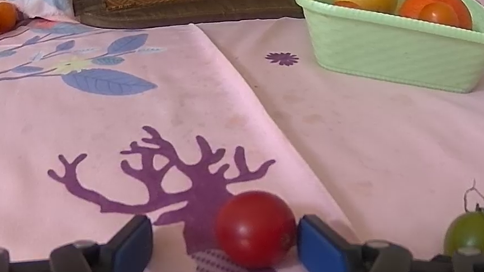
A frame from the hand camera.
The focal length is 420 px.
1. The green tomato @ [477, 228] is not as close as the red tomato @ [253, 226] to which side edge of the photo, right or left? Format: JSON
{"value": "left"}
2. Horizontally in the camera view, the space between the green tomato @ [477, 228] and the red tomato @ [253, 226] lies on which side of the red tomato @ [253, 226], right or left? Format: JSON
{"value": "right"}
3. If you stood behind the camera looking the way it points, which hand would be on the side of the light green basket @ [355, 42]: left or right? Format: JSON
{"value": "right"}
